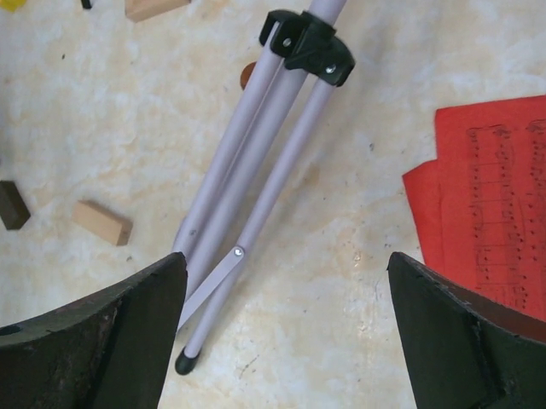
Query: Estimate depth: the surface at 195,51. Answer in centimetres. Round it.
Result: 38 cm
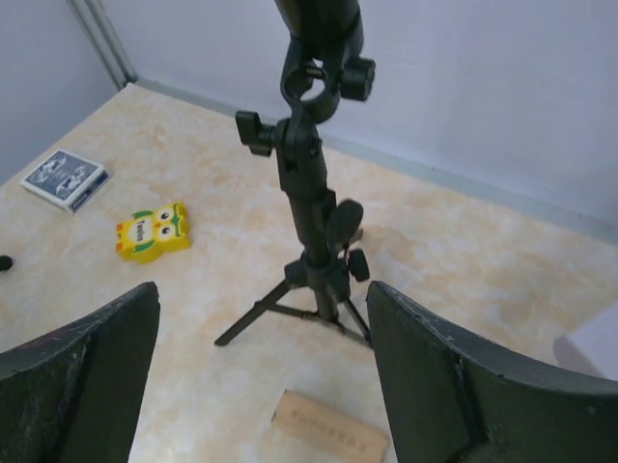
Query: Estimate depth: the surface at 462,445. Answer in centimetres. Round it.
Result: 8 cm
